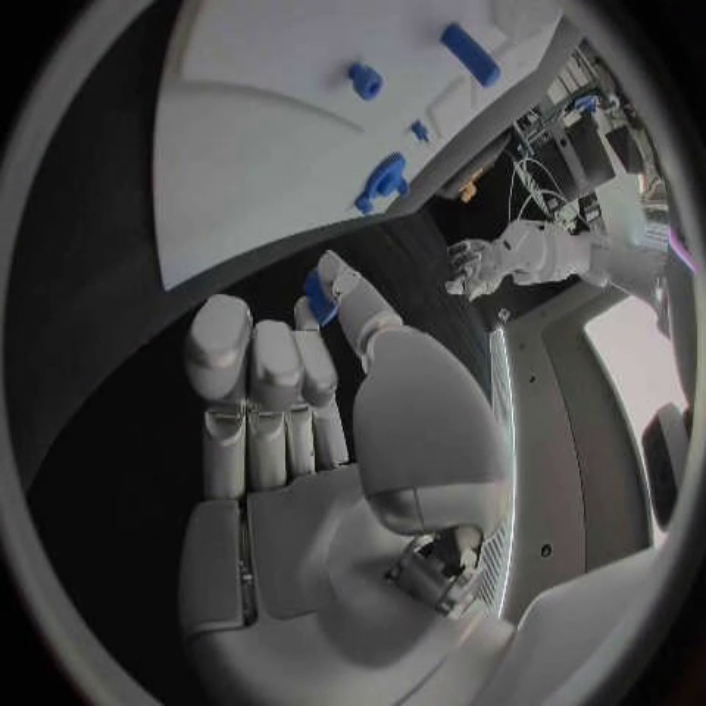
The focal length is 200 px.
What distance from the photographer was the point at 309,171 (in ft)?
0.427

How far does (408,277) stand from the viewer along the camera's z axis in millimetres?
1375

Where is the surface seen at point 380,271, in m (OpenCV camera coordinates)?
(0.204, -0.412, 1.197)

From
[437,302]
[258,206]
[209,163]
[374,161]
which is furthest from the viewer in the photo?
[437,302]

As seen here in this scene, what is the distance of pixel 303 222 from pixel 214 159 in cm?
13.6

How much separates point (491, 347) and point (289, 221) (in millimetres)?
2762

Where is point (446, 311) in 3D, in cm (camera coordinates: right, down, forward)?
(86.4, -29.7, 160.0)

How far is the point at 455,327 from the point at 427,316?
0.454 m

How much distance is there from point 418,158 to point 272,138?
25.5 cm

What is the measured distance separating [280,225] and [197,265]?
0.271 feet

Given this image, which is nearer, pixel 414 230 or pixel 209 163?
pixel 209 163

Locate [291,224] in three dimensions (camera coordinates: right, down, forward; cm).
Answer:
(-5.7, -10.6, 18.2)

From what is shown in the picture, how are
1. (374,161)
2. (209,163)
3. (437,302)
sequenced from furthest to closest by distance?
1. (437,302)
2. (374,161)
3. (209,163)

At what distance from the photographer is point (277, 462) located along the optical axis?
0.086 m

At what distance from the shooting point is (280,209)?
5.81 inches

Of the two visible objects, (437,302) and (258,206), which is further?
(437,302)

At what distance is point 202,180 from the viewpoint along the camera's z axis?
0.233 feet

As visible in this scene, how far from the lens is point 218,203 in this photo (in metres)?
0.093

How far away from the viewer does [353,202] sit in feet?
0.774

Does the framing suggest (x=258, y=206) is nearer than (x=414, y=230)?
Yes

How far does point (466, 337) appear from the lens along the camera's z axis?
1.731 metres

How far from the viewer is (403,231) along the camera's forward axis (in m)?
1.568

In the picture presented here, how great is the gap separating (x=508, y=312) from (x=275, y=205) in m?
2.975
